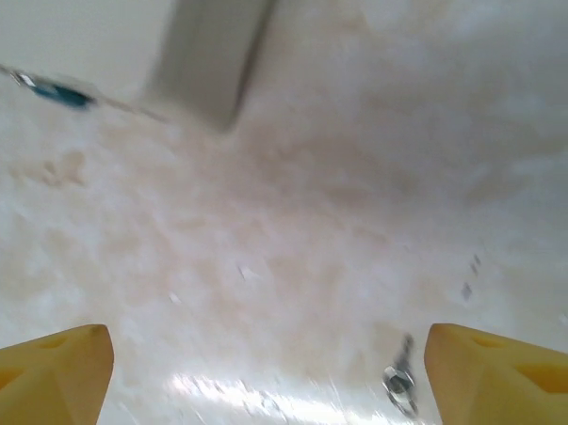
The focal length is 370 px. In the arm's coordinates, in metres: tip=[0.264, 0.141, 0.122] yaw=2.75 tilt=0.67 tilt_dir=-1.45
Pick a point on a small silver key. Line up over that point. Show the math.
Small silver key: pixel (401, 375)
Where the gripper would land: (342, 293)
Offset right in the picture ≈ 0.027 m
Offset up in the picture ≈ -0.040 m
Picture right, in the arm's axes = (cos(yaw), sin(yaw)) = (cos(2.75), sin(2.75)) = (-0.924, 0.382)
Picture up, in the arm's axes = (-sin(yaw), cos(yaw)) = (-0.382, -0.924)
Move = offset right × picture right + offset up × picture up = 0.027 × (-0.924, 0.382) + (-0.040) × (-0.382, -0.924) = (-0.010, 0.047) m
Goal = tip + move = (0.264, 0.141) + (-0.010, 0.047) = (0.254, 0.188) m
Distance to move = √((-0.010)² + 0.047²) = 0.048 m
Lined up before the move (within 0.02 m)? 0.048 ≥ 0.02, so no
